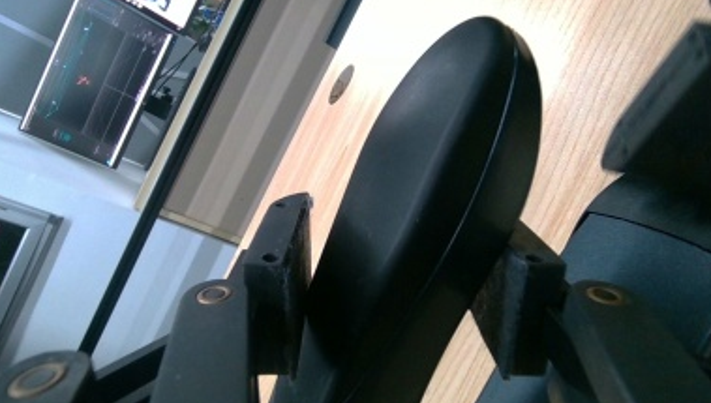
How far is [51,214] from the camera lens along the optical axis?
4.034ft

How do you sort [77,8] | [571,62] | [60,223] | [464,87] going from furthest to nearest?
[77,8] → [60,223] → [571,62] → [464,87]

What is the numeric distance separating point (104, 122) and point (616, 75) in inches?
73.57

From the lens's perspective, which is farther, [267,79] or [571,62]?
[267,79]

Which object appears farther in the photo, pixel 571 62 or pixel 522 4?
pixel 522 4

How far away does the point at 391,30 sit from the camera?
1.301 feet

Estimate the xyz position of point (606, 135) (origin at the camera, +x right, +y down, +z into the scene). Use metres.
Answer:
(0.098, -0.026, 0.162)

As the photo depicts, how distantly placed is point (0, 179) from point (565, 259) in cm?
152.8

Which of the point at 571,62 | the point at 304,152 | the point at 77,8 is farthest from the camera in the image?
the point at 77,8

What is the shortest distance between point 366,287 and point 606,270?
92 mm

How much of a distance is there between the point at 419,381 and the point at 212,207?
1.47 m

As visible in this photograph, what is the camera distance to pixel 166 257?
1398mm

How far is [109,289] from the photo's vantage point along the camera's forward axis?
1.08m

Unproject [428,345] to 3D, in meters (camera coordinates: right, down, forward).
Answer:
(0.013, 0.027, 0.075)

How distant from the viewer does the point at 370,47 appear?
0.43m

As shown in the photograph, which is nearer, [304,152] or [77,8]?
[304,152]

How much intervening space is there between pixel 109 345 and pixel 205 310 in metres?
1.66

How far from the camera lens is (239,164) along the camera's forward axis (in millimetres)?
1459

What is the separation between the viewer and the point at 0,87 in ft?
5.55

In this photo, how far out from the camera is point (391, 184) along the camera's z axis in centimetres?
7.6

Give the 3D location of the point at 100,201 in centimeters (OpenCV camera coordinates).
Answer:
(-82.5, 0.0, 128.0)

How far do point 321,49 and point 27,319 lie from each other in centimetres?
134.0

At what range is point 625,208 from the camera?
12.9 cm
